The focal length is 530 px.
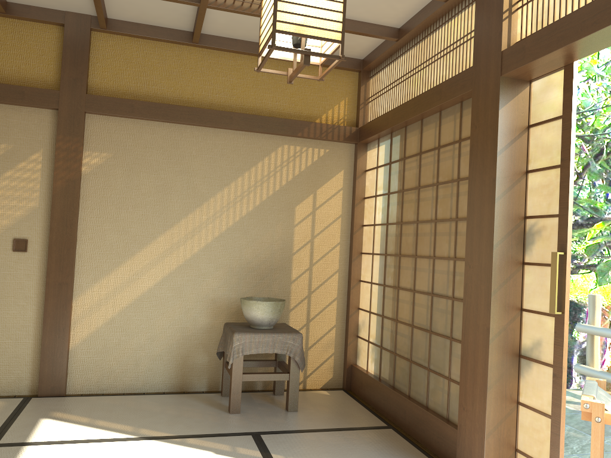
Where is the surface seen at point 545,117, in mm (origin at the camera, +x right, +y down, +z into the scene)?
(1263, -589, 2784)

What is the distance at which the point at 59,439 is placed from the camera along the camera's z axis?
126 inches

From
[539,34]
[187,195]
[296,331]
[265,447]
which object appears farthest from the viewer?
[187,195]

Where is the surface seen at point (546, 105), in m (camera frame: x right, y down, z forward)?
(1.27, -0.65, 2.78)

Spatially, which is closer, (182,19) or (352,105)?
(182,19)

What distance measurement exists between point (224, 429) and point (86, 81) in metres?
2.84

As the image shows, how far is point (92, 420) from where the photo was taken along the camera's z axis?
357 centimetres

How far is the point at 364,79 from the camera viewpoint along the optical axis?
15.9 ft

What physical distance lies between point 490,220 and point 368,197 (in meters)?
1.93

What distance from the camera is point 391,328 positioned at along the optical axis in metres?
4.13

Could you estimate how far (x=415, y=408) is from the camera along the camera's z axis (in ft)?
11.8

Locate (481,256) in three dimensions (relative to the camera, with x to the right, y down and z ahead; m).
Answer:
(0.97, 0.15, 2.91)

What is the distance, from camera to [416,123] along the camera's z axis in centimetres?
394

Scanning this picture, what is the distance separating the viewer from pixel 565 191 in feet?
8.53

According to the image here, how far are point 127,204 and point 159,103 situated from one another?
34.2 inches

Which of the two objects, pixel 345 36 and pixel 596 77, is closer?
pixel 345 36

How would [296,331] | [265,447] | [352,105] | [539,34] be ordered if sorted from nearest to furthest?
[539,34]
[265,447]
[296,331]
[352,105]

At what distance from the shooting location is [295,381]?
400 centimetres

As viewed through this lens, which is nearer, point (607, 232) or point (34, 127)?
point (34, 127)

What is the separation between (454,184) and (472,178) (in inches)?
14.0

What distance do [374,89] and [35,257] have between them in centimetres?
316

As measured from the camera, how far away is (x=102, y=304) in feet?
13.9

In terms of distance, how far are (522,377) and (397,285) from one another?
4.46 feet
